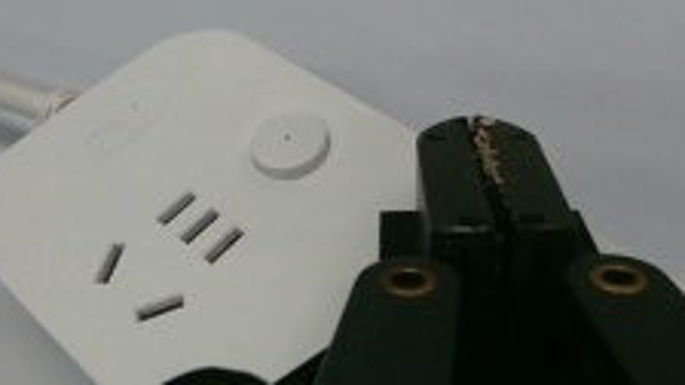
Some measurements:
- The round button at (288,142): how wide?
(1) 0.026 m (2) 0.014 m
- (2) 0.014 m
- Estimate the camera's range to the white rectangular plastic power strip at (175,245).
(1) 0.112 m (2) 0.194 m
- (1) 0.112 m
